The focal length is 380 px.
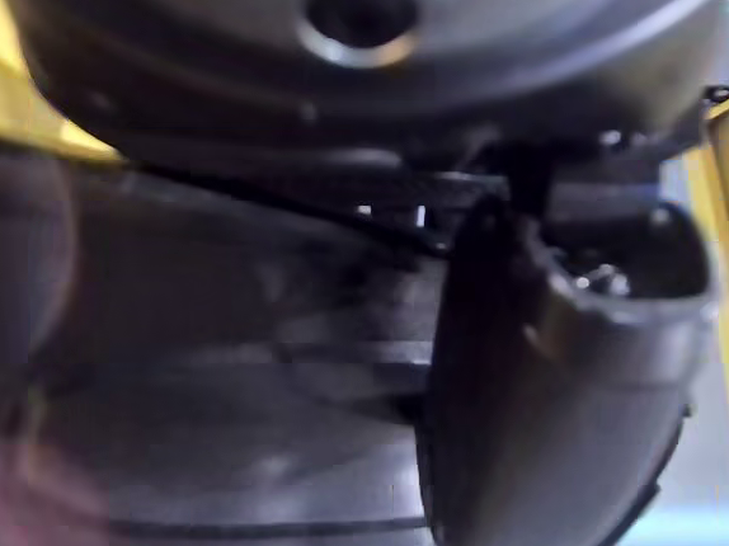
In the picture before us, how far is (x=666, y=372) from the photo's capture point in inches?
2.00

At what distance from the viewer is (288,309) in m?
0.10

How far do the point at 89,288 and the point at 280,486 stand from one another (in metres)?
0.07

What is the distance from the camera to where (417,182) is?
0.194 ft

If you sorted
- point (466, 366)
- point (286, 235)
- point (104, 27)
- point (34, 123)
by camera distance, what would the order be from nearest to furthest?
point (104, 27), point (466, 366), point (286, 235), point (34, 123)

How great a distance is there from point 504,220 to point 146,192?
0.08m

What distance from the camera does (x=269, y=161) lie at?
56mm

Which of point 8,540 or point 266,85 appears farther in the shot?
point 8,540

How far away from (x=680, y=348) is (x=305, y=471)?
9.6cm

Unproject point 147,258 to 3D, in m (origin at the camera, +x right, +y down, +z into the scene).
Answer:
(-0.051, -0.003, 0.091)

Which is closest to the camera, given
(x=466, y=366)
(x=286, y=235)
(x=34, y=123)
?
(x=466, y=366)

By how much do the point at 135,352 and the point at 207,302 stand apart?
0.074 ft

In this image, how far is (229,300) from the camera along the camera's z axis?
3.78 inches

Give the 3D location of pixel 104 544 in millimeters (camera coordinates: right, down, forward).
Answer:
(-76, 79, 108)

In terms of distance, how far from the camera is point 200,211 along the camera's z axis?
9.0 centimetres

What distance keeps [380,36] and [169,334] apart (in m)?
0.09

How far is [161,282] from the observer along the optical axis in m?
0.09

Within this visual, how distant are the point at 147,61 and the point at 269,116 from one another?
0.01 meters

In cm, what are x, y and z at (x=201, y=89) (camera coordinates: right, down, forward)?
(-2.0, -2.2, 4.7)

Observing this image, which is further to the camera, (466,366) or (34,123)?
(34,123)

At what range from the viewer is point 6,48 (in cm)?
14.4

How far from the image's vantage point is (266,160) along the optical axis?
0.183 ft

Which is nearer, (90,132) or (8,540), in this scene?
(90,132)
